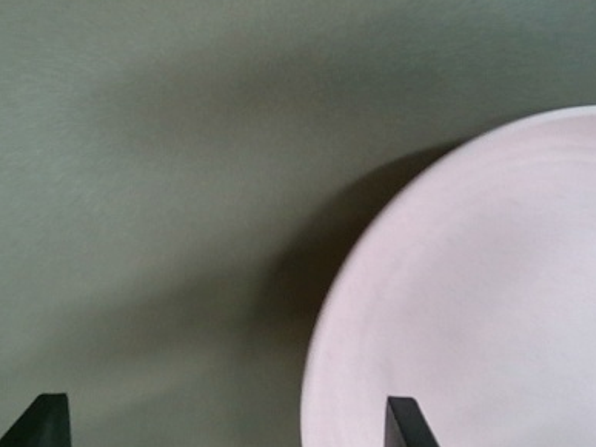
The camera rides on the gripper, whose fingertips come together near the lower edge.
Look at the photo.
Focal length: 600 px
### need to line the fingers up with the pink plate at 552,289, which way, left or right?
right

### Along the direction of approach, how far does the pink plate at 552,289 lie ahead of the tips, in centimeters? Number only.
6.3

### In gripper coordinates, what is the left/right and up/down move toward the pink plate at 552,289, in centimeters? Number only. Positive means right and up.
11.9, 2.8

